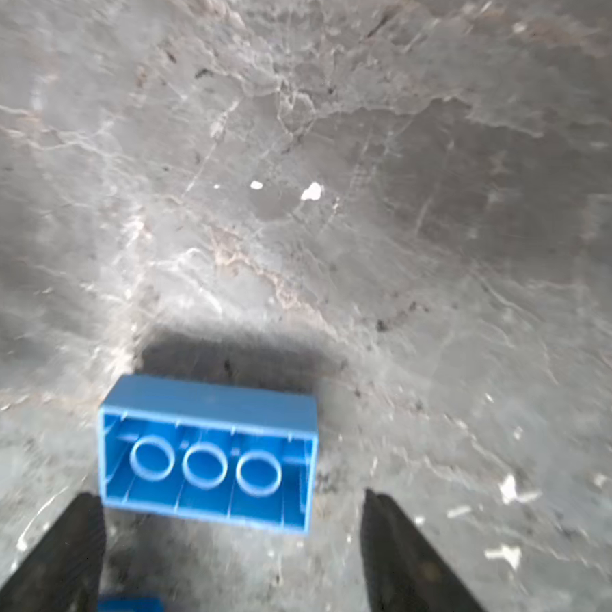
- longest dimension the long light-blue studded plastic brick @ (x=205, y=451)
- Approx. 2.5 inches
